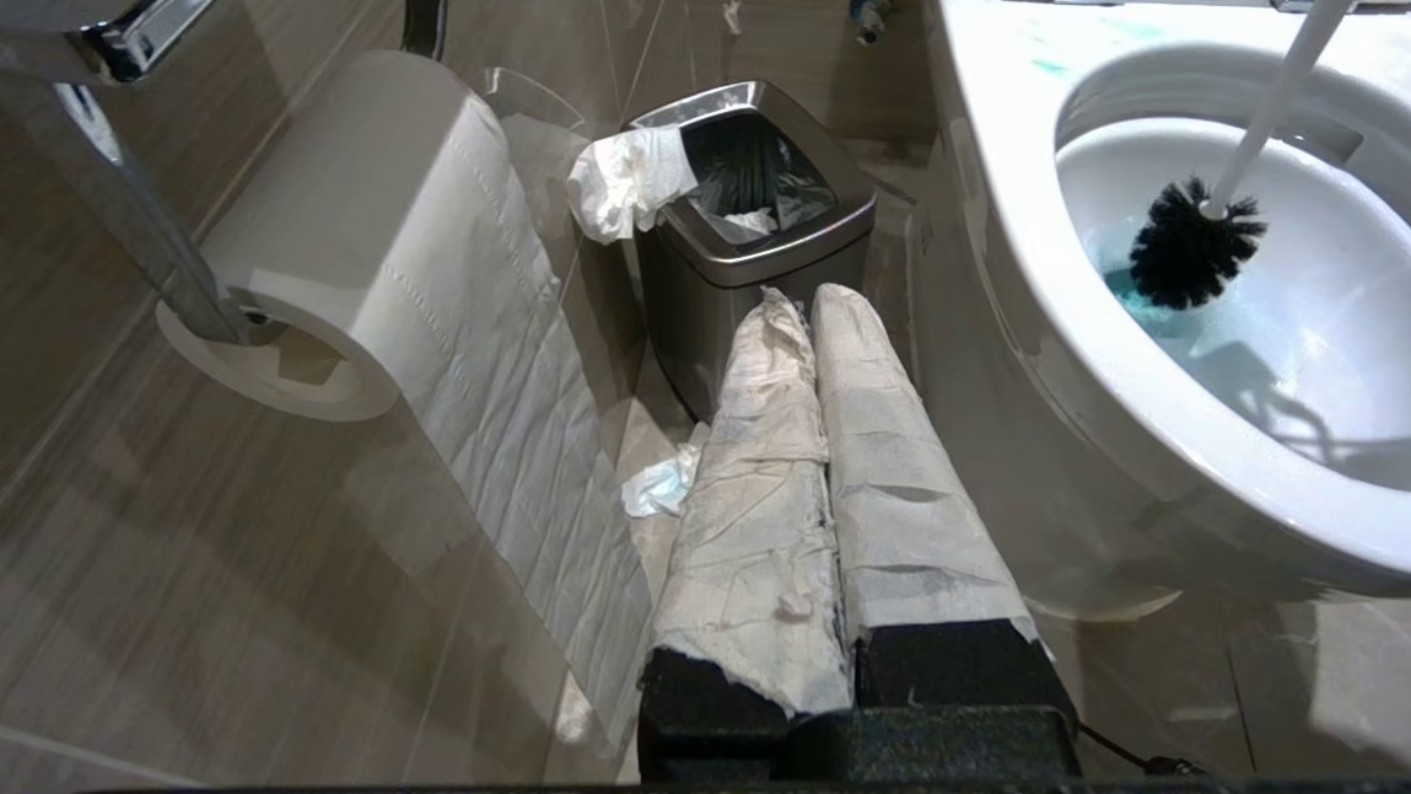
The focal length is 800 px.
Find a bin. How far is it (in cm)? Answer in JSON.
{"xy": [710, 267], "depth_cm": 65.2}
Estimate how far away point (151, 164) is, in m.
0.24
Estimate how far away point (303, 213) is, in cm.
21.6
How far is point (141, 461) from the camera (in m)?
0.25
